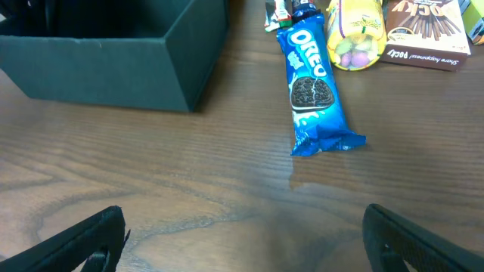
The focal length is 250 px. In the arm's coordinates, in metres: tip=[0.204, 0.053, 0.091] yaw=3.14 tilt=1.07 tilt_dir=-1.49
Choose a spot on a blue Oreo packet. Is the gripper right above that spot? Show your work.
Blue Oreo packet: pixel (314, 91)
Going straight down, the gripper lands at: (259, 266)
Gap right in the image ≈ 0.055 m
Gap up in the image ≈ 0.127 m
Image right, in the arm's axes = (cos(yaw), sin(yaw)) = (cos(3.14), sin(3.14)) = (-1.000, 0.002)
Image up, in the arm's axes = (-sin(yaw), cos(yaw)) = (-0.002, -1.000)
Move = gap right × image right + gap up × image up = 0.055 × (-1.000, 0.002) + 0.127 × (-0.002, -1.000) = (-0.055, -0.127) m
Goal = tip + move = (0.204, 0.053) + (-0.055, -0.127) = (0.149, -0.074) m
Distance to move = √((-0.055)² + (-0.127)²) = 0.138 m
Lined up (within 0.02 m)? 0.138 ≥ 0.02, so no
